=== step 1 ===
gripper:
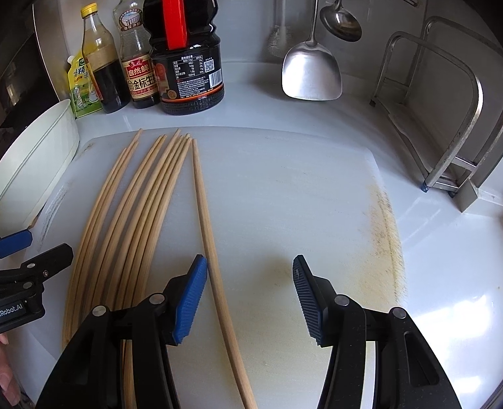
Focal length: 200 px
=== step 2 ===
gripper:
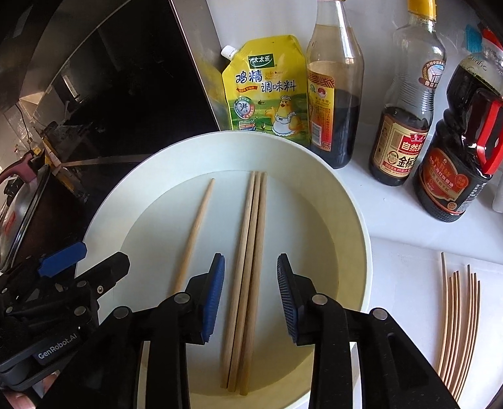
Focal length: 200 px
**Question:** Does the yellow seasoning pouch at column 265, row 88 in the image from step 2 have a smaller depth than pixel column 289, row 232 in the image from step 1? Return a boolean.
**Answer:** false

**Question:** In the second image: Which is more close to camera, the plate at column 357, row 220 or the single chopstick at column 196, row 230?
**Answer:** the plate

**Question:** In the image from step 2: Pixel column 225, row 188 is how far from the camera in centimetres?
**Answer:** 24.7 cm

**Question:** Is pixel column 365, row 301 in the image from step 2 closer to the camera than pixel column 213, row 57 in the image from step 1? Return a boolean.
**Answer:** true

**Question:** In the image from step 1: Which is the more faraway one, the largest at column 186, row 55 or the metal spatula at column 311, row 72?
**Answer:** the metal spatula

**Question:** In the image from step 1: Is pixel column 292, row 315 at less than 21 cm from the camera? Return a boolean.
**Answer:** true

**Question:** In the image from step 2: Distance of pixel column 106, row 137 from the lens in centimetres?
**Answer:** 36.1 cm

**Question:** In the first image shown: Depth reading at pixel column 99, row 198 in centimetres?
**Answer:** 15.3 cm

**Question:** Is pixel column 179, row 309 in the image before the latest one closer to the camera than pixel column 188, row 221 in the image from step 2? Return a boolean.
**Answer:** true

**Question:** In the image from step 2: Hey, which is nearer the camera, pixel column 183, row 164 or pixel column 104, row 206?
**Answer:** pixel column 104, row 206

